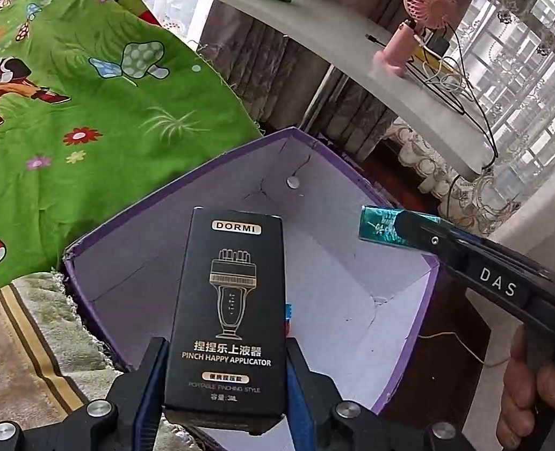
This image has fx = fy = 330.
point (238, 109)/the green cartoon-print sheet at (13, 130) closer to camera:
The green cartoon-print sheet at (13, 130)
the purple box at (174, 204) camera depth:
11.3 inches
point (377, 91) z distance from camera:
15.5 inches
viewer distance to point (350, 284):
17.2 inches
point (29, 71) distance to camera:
11.7 inches
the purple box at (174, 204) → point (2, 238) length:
6.0 inches
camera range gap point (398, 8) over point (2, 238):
35.0 inches
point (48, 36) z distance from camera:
11.2 inches
